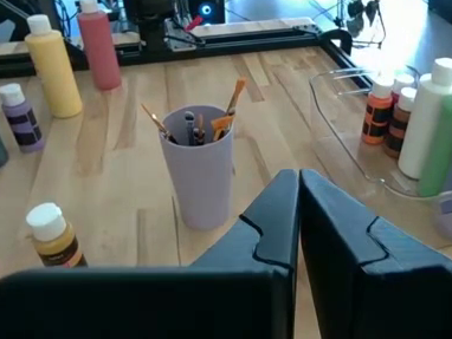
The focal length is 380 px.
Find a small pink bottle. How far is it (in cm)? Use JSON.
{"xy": [94, 19], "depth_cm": 63.6}
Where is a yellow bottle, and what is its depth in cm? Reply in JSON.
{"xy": [46, 45], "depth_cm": 55.8}
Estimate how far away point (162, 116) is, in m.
0.64
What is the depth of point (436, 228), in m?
0.45
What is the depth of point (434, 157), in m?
0.45
